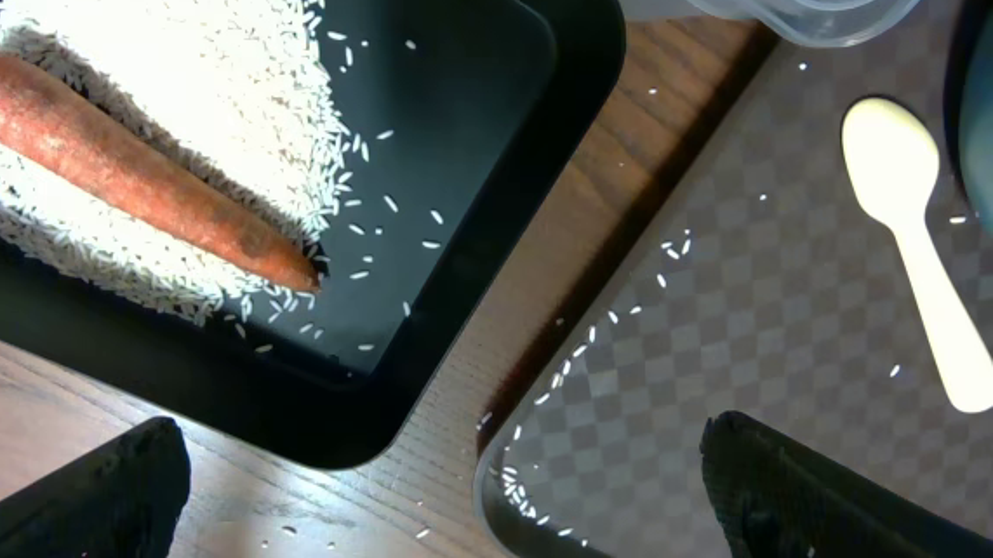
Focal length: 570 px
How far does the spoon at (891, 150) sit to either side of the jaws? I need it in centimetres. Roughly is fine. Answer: 18 cm to the right
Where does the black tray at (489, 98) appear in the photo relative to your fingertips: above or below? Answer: above
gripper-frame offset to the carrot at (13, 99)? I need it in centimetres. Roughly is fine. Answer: 13 cm to the left, 4 cm up, 10 cm forward
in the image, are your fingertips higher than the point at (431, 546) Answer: yes
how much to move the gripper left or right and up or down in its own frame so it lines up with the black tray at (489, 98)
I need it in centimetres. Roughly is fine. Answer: 2 cm to the right, 3 cm up
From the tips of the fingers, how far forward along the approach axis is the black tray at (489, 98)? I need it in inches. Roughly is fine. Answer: approximately 5 in
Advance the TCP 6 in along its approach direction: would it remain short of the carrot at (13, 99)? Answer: no
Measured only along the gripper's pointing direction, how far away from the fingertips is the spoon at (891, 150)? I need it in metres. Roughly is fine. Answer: approximately 0.14 m
